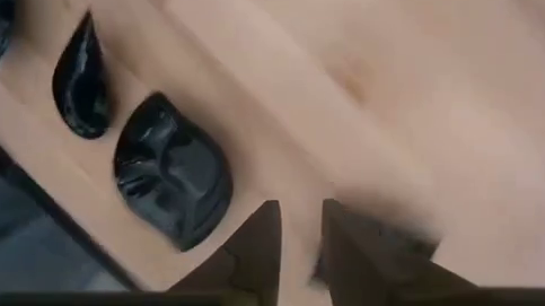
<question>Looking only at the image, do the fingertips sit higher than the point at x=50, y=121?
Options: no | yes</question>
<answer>no</answer>
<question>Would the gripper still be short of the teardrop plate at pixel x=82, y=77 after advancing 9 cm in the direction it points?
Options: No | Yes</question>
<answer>Yes</answer>
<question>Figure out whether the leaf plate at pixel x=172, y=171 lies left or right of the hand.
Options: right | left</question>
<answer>left</answer>
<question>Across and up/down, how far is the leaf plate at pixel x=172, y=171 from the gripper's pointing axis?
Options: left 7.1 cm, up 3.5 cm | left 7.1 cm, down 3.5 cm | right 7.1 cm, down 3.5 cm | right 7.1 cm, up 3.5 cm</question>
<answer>left 7.1 cm, down 3.5 cm</answer>
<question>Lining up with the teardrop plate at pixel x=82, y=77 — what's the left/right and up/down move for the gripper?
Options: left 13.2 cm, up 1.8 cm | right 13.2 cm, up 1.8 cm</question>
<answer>left 13.2 cm, up 1.8 cm</answer>
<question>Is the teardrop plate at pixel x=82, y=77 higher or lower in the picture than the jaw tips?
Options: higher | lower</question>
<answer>higher</answer>
